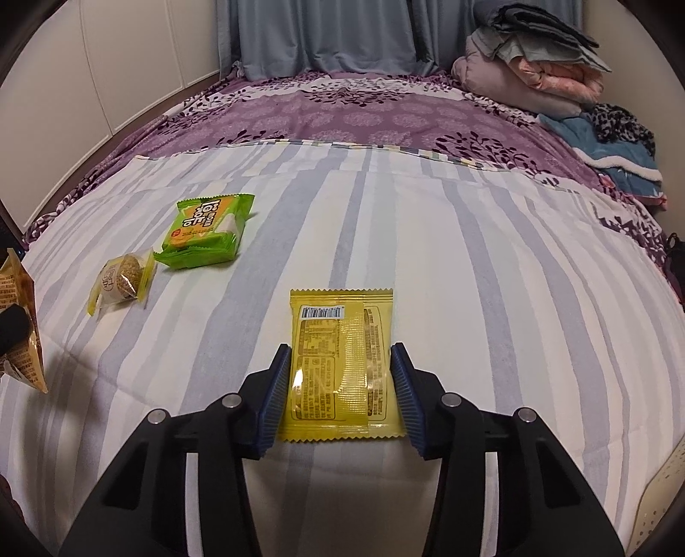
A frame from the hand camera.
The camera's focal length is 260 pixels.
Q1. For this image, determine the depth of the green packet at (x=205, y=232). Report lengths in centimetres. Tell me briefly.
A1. Relative to the camera, the green packet at (x=205, y=232) sits at a depth of 16.9cm.

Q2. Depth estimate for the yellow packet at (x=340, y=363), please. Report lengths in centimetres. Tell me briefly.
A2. From the lens, the yellow packet at (x=340, y=363) is about 11.3cm away.

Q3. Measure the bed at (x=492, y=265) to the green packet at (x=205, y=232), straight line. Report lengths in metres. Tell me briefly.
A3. Between the bed at (x=492, y=265) and the green packet at (x=205, y=232), the distance is 0.210m.

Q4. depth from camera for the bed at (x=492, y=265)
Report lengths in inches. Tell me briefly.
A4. The camera is separated from the bed at (x=492, y=265) by 6.7in.

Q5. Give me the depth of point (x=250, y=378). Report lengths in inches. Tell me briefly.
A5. Looking through the camera, point (x=250, y=378) is about 3.6in away.

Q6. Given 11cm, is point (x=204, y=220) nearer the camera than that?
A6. no

